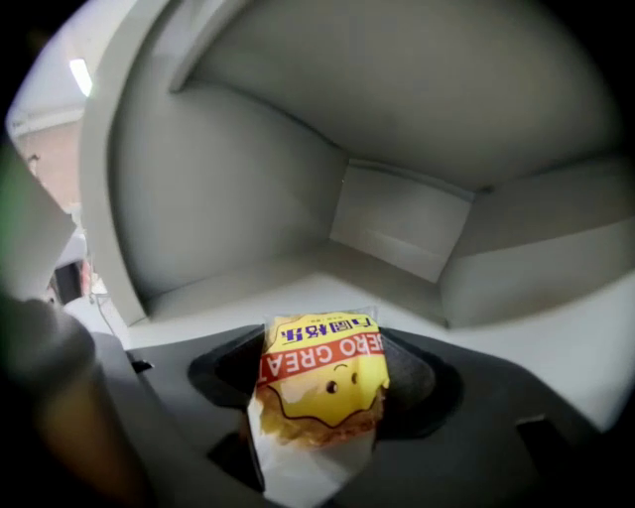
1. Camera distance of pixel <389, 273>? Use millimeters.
Approximately 297 millimeters
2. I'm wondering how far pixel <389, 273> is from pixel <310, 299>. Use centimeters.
Approximately 19.6 centimeters
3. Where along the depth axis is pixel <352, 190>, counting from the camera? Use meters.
Approximately 0.351 meters
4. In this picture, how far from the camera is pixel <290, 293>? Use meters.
Approximately 0.183 meters
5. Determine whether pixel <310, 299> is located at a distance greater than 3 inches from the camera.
Yes
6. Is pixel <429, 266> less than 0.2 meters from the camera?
No
